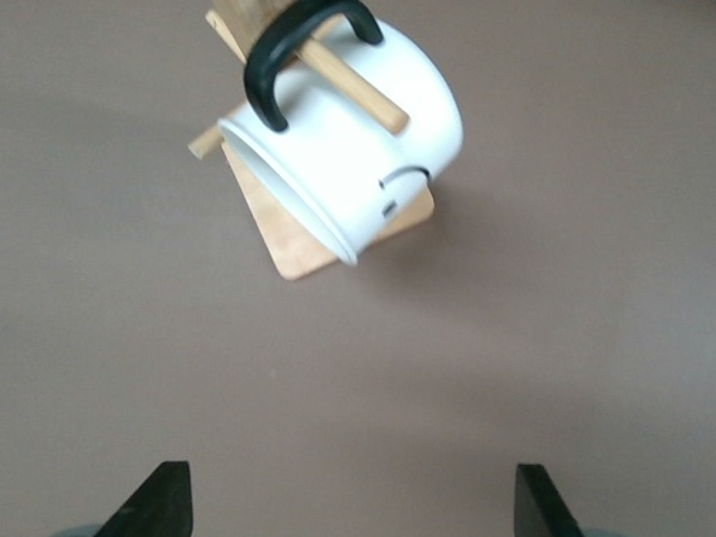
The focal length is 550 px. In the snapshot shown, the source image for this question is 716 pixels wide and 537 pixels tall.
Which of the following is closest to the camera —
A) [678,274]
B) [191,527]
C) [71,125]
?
[191,527]

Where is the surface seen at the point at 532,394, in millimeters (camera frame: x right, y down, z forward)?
(166, 120, 513)

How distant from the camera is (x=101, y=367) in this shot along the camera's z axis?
536 mm

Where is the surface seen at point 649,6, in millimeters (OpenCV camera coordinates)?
(291, -261, 537)

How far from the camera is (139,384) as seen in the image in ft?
1.749

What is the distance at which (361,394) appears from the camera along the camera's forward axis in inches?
20.53

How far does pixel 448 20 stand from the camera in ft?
1.793

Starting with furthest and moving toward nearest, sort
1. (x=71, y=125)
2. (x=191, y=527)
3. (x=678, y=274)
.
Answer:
(x=71, y=125)
(x=678, y=274)
(x=191, y=527)

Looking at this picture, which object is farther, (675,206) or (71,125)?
(71,125)

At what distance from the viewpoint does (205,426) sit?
527 millimetres

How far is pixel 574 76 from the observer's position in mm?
536

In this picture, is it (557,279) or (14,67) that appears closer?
(557,279)

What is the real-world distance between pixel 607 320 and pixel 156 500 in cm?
48.0

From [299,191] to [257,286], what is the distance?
301 millimetres

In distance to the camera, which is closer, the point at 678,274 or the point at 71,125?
the point at 678,274

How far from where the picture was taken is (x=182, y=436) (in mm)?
527

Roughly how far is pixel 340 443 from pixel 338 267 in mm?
168

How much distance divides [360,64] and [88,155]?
0.406 m

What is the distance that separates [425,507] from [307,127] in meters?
0.401

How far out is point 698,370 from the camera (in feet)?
1.661

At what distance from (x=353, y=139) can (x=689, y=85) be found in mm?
453

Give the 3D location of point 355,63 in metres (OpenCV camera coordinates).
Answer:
(-0.001, -0.091, 0.247)

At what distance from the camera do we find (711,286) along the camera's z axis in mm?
512
